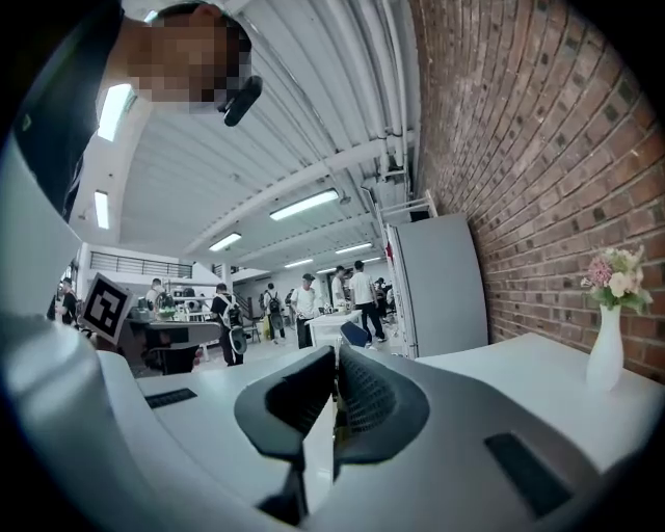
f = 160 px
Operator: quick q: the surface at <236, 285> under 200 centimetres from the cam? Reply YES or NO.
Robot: NO
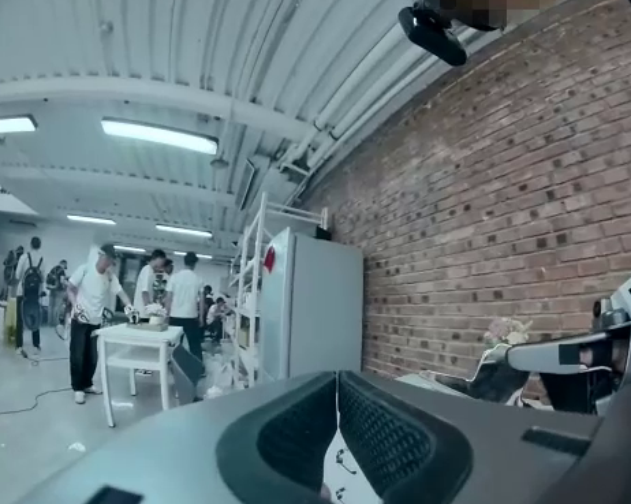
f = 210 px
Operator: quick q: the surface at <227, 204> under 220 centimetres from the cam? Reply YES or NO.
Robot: NO
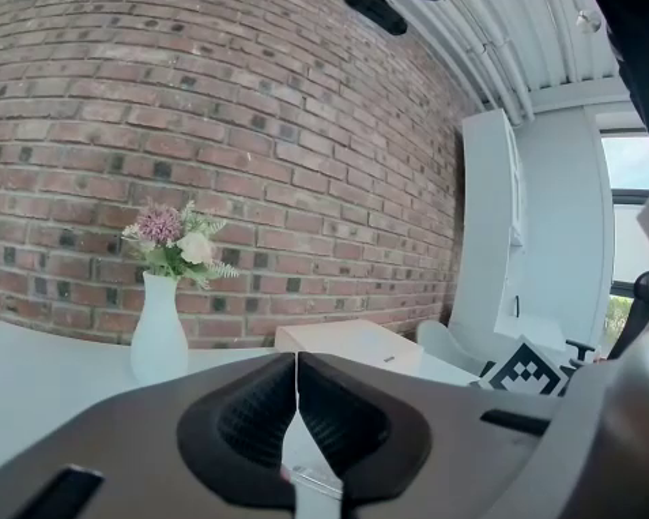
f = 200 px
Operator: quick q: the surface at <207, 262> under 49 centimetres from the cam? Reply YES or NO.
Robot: YES
